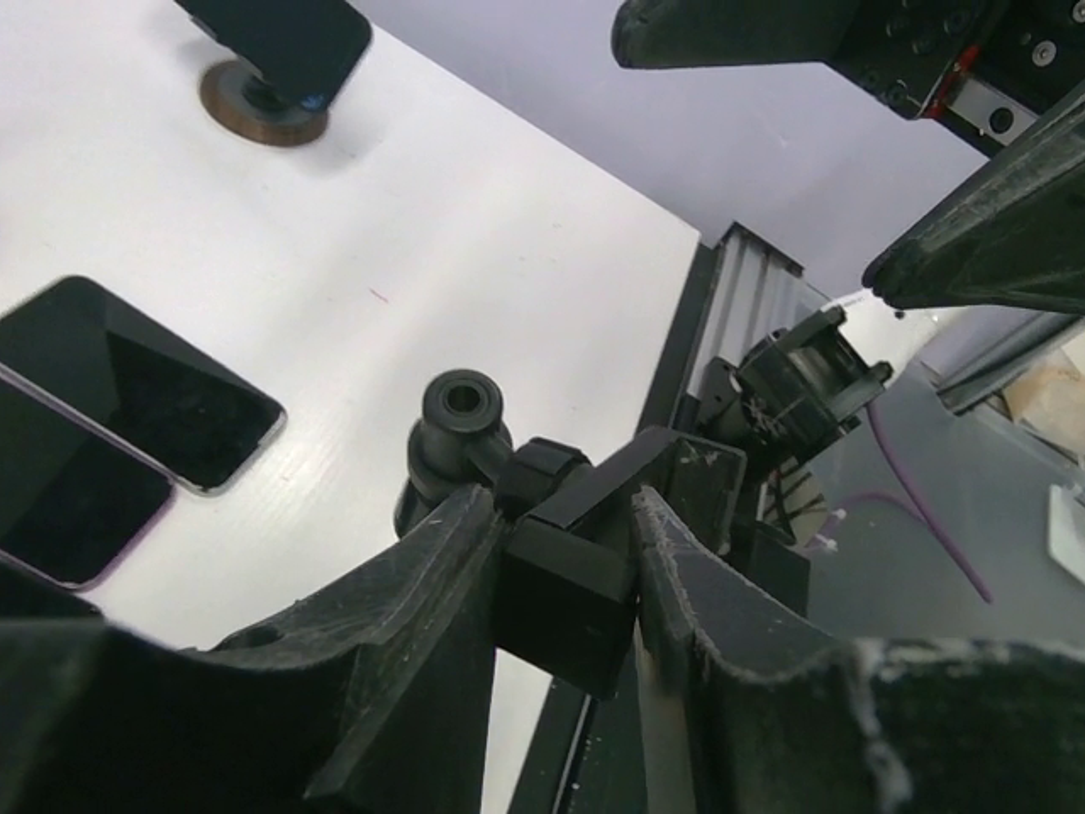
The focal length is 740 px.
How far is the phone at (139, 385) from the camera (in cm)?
39.0
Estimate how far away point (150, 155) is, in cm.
49.5
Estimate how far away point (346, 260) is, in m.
0.523
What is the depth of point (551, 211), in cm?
66.2
